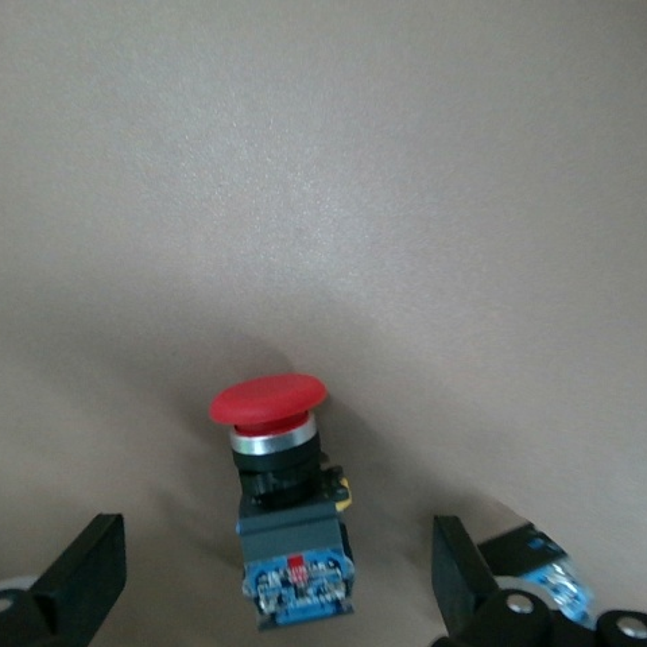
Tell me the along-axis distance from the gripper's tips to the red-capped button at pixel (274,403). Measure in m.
0.008 metres.

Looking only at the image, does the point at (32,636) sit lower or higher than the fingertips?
Lower.

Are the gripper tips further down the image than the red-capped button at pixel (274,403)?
Yes.

